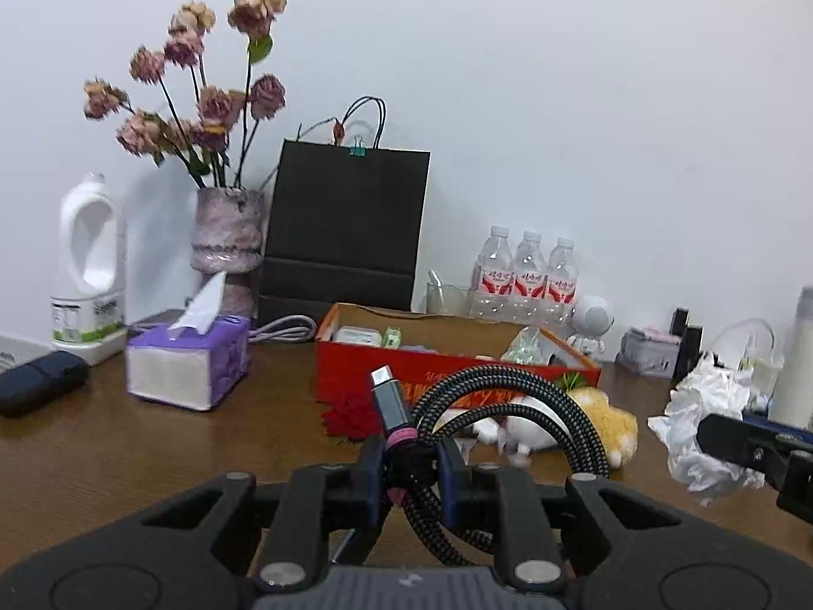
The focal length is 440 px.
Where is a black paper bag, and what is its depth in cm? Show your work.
Pixel: (350, 240)
Endpoints: (268, 228), (417, 247)
Span in the image = sqrt((417 - 268)**2 + (247 - 228)**2) = 150 px
True span ~ 24.4 cm
Depth = focal length * true span / span in the image = 440 * 24.4 / 150 = 71.6 cm
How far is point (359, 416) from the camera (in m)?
0.391
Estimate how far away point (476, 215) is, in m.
0.771
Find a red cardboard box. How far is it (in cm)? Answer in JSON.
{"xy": [356, 369], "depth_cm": 45.3}
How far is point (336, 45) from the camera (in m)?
0.692
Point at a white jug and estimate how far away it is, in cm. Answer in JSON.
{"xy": [90, 258], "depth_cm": 44.3}
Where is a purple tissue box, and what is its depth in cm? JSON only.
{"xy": [192, 357], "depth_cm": 37.7}
